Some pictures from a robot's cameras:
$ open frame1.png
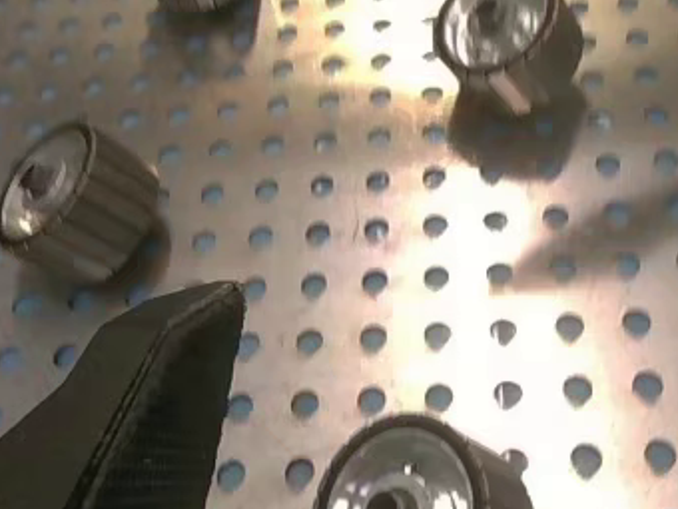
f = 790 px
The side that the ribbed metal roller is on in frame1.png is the left.
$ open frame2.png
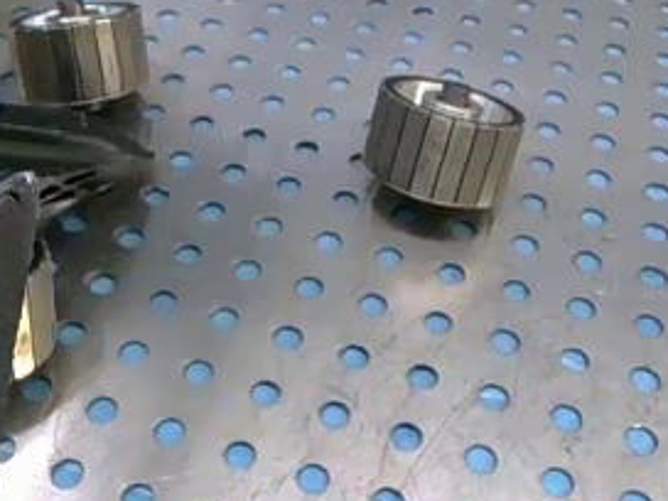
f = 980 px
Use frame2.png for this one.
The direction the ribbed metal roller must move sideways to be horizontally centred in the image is right.
